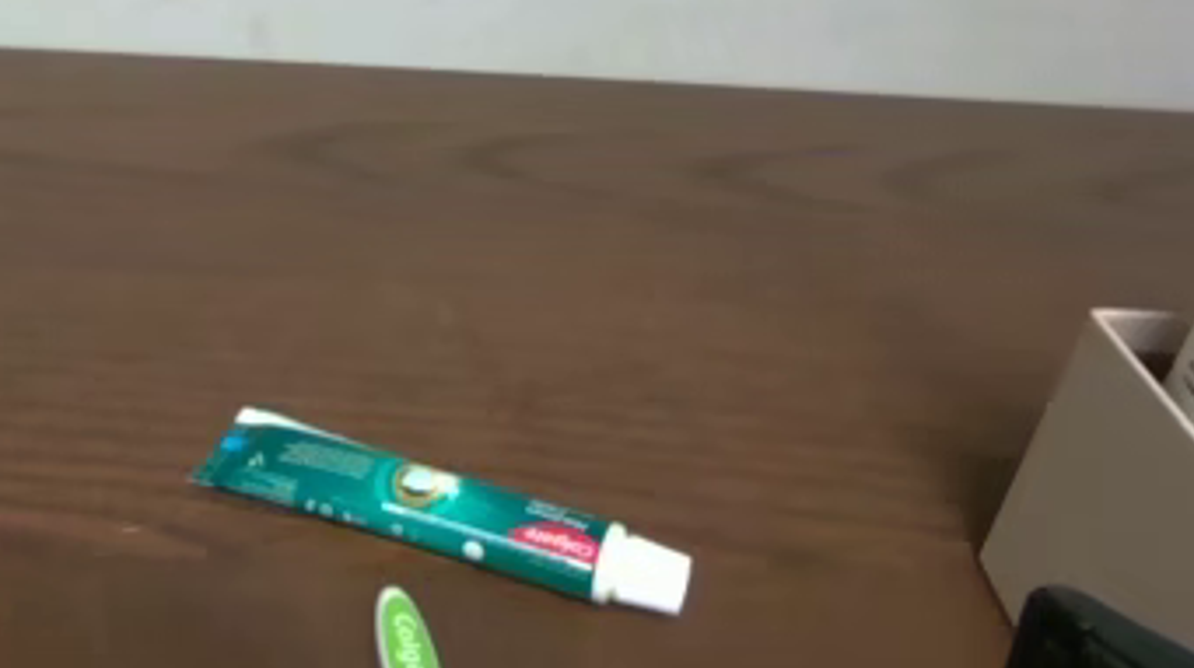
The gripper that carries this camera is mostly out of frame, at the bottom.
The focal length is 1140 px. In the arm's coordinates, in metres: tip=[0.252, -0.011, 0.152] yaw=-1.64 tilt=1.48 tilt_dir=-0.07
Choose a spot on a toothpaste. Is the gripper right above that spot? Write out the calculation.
Toothpaste: pixel (285, 463)
Where the gripper would land: below the image
Offset right in the image ≈ -0.032 m
Offset up in the image ≈ 0.189 m
Image right, in the arm's axes = (cos(yaw), sin(yaw)) = (cos(-1.64), sin(-1.64)) = (-0.069, -0.998)
Image up, in the arm's axes = (-sin(yaw), cos(yaw)) = (0.998, -0.069)
Move = offset right × image right + offset up × image up = -0.032 × (-0.069, -0.998) + 0.189 × (0.998, -0.069) = (0.191, 0.019) m
Target = tip + move = (0.252, -0.011) + (0.191, 0.019) = (0.443, 0.008) m
Length of the move = √(0.191² + 0.019²) = 0.192 m
Lined up (within 0.02 m)? 0.192 ≥ 0.02, so no
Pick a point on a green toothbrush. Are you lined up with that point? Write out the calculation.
Green toothbrush: pixel (404, 638)
Where the gripper would land: below the image
Offset right in the image ≈ 0.005 m
Offset up in the image ≈ 0.125 m
Image right, in the arm's axes = (cos(yaw), sin(yaw)) = (cos(-1.64), sin(-1.64)) = (-0.069, -0.998)
Image up, in the arm's axes = (-sin(yaw), cos(yaw)) = (0.998, -0.069)
Move = offset right × image right + offset up × image up = 0.005 × (-0.069, -0.998) + 0.125 × (0.998, -0.069) = (0.124, -0.014) m
Target = tip + move = (0.252, -0.011) + (0.124, -0.014) = (0.376, -0.025) m
Length of the move = √(0.124² + (-0.014)²) = 0.125 m
Lined up (within 0.02 m)? 0.125 ≥ 0.02, so no
